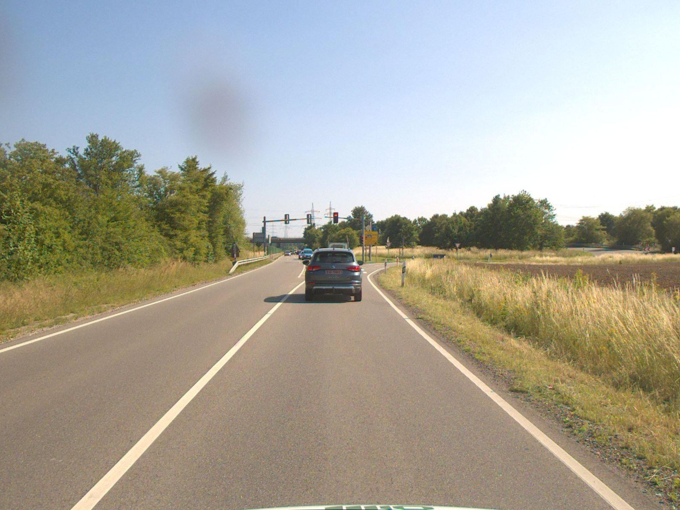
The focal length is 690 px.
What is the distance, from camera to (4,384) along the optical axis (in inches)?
304

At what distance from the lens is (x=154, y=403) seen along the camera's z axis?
6.91 m

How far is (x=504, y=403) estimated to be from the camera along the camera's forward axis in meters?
7.05

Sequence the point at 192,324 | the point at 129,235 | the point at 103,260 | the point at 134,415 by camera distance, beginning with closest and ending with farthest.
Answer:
the point at 134,415, the point at 192,324, the point at 103,260, the point at 129,235

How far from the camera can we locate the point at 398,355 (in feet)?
33.6

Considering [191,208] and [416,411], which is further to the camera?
[191,208]

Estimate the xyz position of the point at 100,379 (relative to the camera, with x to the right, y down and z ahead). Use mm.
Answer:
(-2749, 1365, 7886)

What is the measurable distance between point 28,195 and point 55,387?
53.5 feet

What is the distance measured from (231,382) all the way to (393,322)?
7360 mm

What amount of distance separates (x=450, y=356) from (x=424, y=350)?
2.05 ft

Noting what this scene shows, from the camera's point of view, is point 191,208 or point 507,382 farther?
point 191,208

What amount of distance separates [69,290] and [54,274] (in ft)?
14.5

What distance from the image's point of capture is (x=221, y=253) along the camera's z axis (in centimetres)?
5725

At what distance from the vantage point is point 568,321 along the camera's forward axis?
468 inches

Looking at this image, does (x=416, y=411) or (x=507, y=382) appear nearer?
(x=416, y=411)

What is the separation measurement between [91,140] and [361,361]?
3594 cm

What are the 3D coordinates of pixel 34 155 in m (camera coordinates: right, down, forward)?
(-9.94, -3.08, 22.36)

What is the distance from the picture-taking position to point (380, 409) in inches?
264

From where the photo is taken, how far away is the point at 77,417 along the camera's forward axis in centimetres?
635

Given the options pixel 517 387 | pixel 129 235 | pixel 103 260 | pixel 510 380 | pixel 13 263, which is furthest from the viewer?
pixel 129 235

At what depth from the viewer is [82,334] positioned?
40.5 ft

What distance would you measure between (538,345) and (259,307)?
8377 millimetres

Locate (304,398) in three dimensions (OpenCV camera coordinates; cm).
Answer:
(-37, 142, 716)
